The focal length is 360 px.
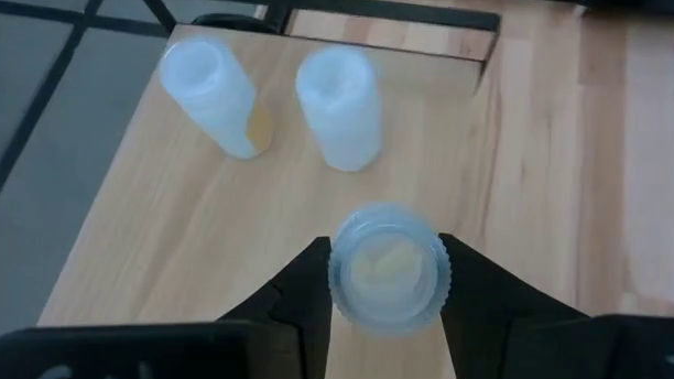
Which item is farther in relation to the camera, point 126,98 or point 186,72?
point 126,98

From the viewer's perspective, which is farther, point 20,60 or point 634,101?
point 20,60

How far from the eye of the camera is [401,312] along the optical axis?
0.286ft

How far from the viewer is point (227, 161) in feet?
0.650

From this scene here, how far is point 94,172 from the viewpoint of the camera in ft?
4.211

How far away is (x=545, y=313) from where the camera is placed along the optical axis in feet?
0.195

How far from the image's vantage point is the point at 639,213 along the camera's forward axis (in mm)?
299

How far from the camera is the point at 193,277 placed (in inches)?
7.07

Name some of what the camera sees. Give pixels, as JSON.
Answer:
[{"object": "clear-bluish cap", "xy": [387, 279]}]

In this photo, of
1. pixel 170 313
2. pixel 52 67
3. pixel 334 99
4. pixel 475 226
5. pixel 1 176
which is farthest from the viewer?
pixel 52 67

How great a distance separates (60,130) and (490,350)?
169.9cm

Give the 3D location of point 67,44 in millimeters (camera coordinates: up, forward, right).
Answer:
(596, 1484, -1108)

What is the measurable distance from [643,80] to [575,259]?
19.6 centimetres

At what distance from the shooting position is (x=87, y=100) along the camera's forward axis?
1384mm

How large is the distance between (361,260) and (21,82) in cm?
191.7

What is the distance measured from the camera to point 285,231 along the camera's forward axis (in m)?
0.181

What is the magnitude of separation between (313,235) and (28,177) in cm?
158.7

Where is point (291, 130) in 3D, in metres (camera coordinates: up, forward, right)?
(0.033, 0.199, -0.025)
